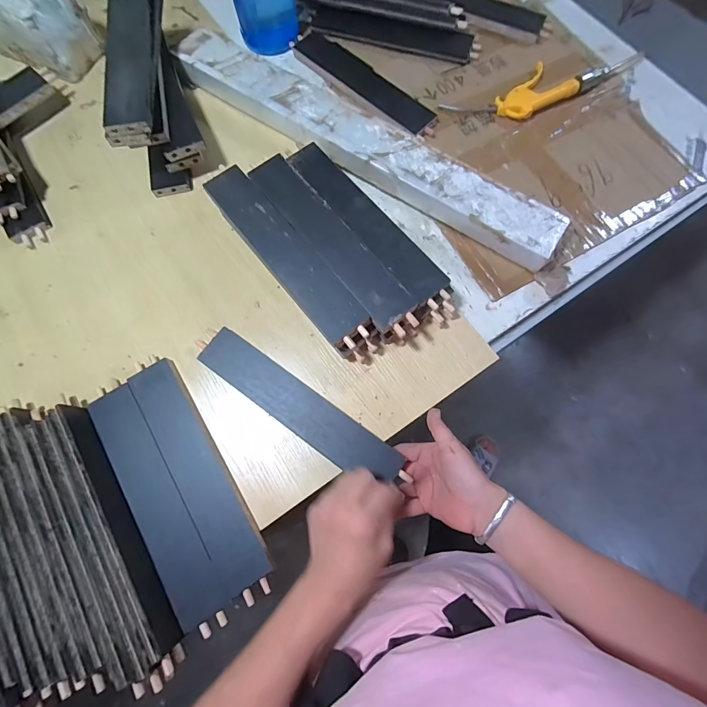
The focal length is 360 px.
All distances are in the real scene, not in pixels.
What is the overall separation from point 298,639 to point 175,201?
1.911ft

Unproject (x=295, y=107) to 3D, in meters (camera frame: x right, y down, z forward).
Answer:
(-0.088, -0.373, 0.552)

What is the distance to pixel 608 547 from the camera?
1.18 m

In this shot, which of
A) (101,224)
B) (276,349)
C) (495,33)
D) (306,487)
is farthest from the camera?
(495,33)

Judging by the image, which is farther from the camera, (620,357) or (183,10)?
(620,357)

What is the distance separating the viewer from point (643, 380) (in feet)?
4.33

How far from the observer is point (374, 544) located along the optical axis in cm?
34.0

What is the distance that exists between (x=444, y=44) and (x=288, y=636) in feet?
2.87

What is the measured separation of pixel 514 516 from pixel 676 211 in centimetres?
52.6

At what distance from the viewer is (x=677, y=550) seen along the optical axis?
45.81 inches

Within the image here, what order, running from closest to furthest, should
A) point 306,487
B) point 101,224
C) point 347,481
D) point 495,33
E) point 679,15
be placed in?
point 347,481
point 306,487
point 101,224
point 495,33
point 679,15

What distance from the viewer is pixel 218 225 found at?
0.55 metres

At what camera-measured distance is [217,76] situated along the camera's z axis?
57.2 cm

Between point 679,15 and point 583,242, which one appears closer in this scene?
point 583,242

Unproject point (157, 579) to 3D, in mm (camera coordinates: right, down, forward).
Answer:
(-213, 246, 395)

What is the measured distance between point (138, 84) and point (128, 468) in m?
0.49

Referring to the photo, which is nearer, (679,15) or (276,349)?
(276,349)

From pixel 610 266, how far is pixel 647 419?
1.06m

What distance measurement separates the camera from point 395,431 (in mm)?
451

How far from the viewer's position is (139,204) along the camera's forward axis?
554mm

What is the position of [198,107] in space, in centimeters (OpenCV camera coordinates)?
(-25.7, -41.0, 60.4)

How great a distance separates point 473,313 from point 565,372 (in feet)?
3.32

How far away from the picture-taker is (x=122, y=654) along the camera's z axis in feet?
1.13
